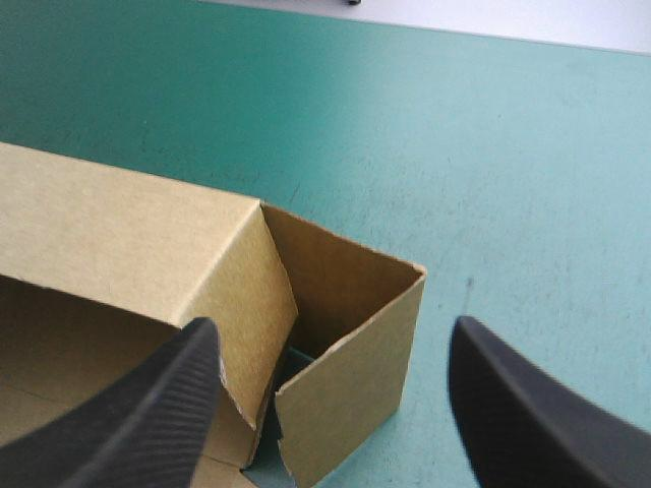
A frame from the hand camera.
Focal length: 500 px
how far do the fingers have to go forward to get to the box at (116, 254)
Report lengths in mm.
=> It's 159 mm.
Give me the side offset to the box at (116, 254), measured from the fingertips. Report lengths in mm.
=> 120 mm to the left to line up with the box at (116, 254).
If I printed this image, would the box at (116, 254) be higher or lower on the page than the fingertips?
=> In the image, the box at (116, 254) appears higher than the fingertips.
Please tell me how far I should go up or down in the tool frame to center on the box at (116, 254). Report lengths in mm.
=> For the arm to point straight at the box at (116, 254), its up/down shift in the end effector's frame is 47 mm down.
